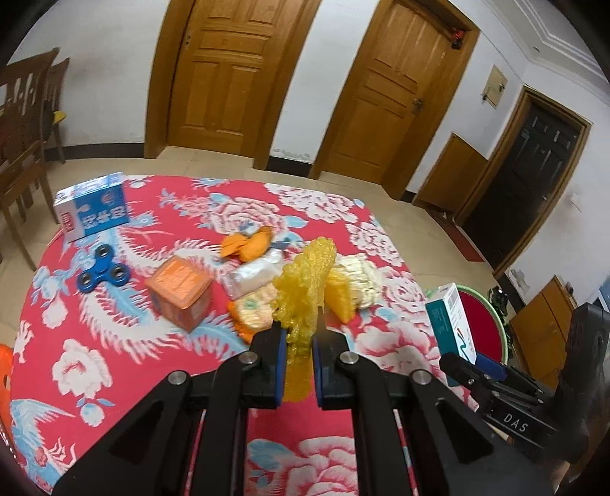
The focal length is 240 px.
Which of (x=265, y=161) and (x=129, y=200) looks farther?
(x=265, y=161)

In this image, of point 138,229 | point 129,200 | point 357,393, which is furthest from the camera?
point 129,200

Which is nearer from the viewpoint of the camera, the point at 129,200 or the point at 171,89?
the point at 129,200

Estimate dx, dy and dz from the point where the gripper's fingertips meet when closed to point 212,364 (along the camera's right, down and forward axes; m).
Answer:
(-0.080, 0.066, 0.052)

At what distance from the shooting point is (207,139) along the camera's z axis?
1652 mm

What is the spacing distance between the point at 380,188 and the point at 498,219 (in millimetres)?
1442

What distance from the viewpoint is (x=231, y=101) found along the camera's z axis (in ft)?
4.845

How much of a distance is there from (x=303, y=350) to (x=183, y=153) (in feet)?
6.409

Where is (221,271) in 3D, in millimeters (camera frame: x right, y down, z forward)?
(-94, 22, 262)

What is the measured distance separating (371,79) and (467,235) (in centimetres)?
203.0

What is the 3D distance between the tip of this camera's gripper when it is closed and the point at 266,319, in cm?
9.2

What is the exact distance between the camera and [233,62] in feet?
4.115

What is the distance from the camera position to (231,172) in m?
1.563

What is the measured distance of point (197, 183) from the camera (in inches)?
14.79

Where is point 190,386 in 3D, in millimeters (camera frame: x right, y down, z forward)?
(-36, 43, 61)

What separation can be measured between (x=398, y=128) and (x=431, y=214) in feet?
3.195

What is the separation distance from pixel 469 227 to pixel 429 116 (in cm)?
144.8

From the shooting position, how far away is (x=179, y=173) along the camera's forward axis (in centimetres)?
138.4

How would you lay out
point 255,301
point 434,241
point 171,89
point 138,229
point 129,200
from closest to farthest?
point 255,301 → point 138,229 → point 129,200 → point 171,89 → point 434,241

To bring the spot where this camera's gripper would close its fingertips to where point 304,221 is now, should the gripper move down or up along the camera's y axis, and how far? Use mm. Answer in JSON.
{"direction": "up", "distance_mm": 85}

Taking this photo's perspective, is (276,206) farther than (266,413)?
Yes

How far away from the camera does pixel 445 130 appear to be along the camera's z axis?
5.429 ft

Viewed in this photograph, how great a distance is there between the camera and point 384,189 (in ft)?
7.396

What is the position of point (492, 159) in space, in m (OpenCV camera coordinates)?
(2.130, -1.040, 1.811)

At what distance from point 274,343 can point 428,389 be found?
0.192ft

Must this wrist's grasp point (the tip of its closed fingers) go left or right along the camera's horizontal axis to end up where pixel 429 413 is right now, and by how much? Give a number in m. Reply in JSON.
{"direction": "right", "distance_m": 0.035}

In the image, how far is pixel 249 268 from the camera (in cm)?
23.6
